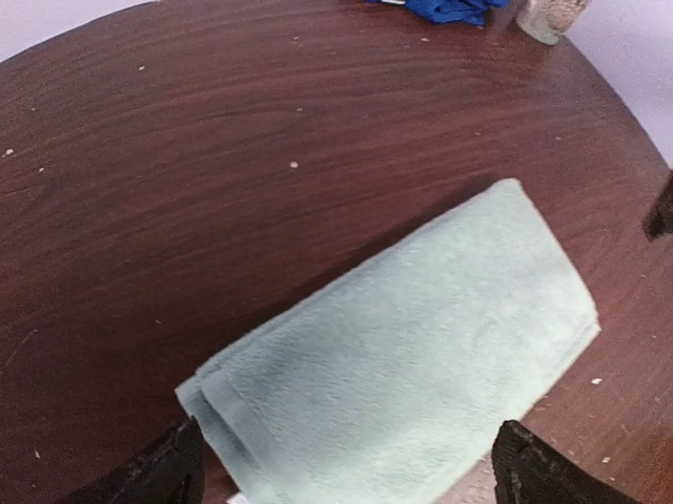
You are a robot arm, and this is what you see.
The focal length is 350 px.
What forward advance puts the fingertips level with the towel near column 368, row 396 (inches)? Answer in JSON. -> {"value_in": 2.4}
